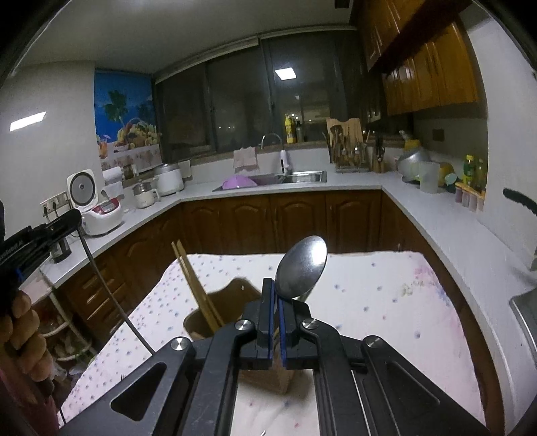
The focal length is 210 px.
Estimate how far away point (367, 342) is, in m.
0.07
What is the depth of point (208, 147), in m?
1.97
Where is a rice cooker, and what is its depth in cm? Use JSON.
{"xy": [168, 179], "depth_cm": 159.0}
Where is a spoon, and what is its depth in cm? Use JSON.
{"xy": [301, 267], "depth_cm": 10.2}
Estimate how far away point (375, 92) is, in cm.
137.2
